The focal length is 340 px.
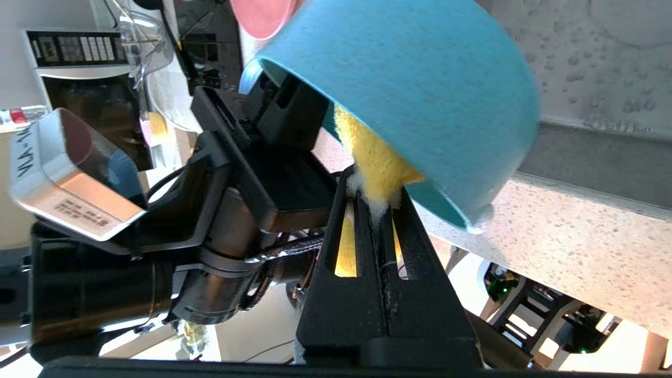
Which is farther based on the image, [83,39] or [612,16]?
[83,39]

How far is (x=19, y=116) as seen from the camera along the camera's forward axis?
110.5cm

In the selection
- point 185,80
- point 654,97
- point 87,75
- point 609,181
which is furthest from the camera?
point 87,75

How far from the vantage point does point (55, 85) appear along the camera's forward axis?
104.4 centimetres

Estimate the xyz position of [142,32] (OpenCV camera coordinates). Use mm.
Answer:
(-495, -398, 856)

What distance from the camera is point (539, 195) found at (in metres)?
0.304

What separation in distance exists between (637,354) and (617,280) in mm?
793

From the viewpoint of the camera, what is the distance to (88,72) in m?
1.030

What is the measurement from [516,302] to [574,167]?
0.743 metres

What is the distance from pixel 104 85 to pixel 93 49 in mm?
139

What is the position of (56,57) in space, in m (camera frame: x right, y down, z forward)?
(-0.819, -0.385, 0.983)

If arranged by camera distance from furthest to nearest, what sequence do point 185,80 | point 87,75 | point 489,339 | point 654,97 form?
point 87,75 → point 185,80 → point 489,339 → point 654,97

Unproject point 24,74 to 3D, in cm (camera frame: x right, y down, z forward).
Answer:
(-98.9, -36.2, 106.7)

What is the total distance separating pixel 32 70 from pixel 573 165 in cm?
133.0

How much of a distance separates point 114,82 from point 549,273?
1335mm

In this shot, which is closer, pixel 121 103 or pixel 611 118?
pixel 611 118

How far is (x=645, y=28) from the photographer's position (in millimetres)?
367

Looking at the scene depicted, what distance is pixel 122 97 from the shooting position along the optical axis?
3.849 ft

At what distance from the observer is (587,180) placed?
302mm

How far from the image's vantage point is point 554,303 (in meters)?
0.899

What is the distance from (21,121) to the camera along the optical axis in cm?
110.3

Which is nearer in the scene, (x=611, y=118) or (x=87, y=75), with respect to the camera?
(x=611, y=118)

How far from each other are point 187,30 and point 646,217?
974 millimetres
